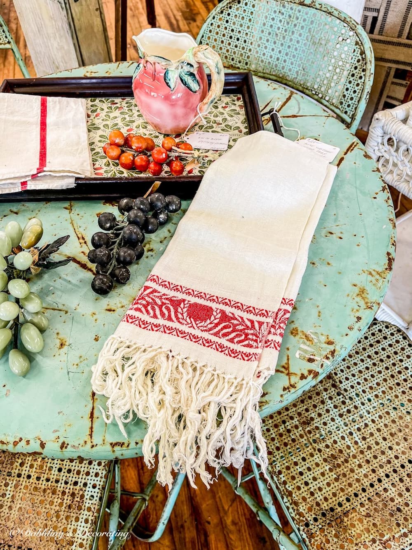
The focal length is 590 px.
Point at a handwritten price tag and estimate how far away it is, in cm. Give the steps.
Pixel: (209, 140)
Opposite edges: (186, 139), (228, 142)
Size in the image = √((228 - 186)² + (142 - 139)²) = 42 px
Physical size ≈ 6.8 cm
Distance from the camera = focal length · physical size / size in the image = 590 · 6.8 / 42 = 95.5 cm
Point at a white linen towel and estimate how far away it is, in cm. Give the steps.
Pixel: (218, 310)
Opposite edges: (158, 478), (284, 140)
Size in the image = √((284 - 158)² + (478 - 140)²) = 361 px
Physical size ≈ 43.9 cm
Distance from the camera = focal length · physical size / size in the image = 590 · 43.9 / 361 = 71.7 cm
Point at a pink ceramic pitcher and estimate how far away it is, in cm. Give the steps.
Pixel: (174, 79)
Opposite edges: (167, 31), (182, 132)
Size in the image = √((182 - 167)² + (132 - 31)²) = 102 px
Physical size ≈ 15.7 cm
Distance from the camera = focal length · physical size / size in the image = 590 · 15.7 / 102 = 90.8 cm
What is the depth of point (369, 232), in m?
0.84
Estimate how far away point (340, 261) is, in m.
0.81
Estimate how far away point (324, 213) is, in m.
0.87
